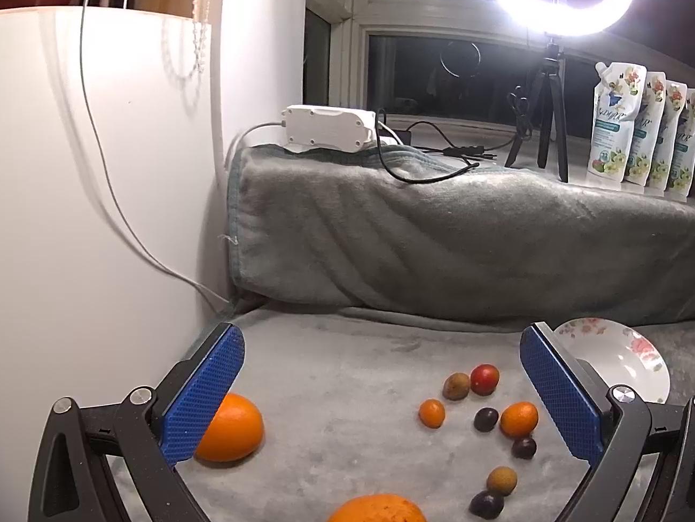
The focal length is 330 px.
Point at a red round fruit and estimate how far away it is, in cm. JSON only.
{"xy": [485, 377], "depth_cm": 30.9}
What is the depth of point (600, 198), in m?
0.346
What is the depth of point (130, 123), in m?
0.229
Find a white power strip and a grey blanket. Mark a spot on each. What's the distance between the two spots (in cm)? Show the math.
White power strip: at (310, 125), depth ≈ 40.0 cm
Grey blanket: at (491, 244), depth ≈ 36.0 cm
Gap in the image plane ≈ 26.3 cm
Depth gap = 40.0 - 36.0 = 4.0 cm
Distance = √(gap in the image plane² + depth gap²) = √(26.3² + 4.0²) = 26.6 cm
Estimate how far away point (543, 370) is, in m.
0.089
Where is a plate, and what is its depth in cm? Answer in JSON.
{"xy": [622, 355], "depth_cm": 32.6}
